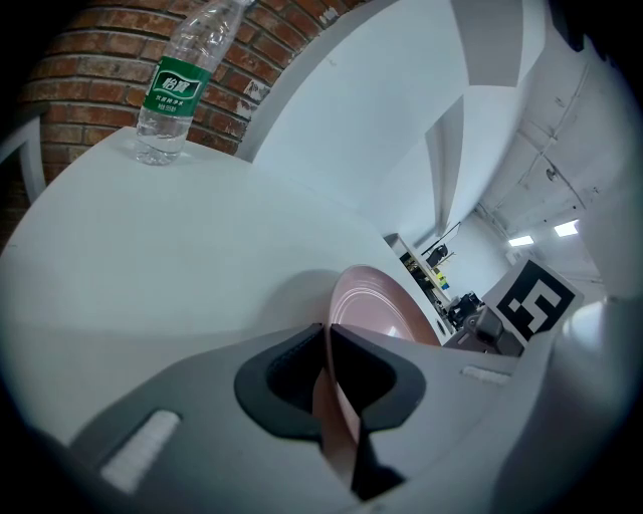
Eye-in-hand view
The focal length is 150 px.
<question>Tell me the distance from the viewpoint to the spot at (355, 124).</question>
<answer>11.9 in</answer>
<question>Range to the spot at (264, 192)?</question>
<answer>9.2 in</answer>
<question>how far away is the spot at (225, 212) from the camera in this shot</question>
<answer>5.8 in</answer>
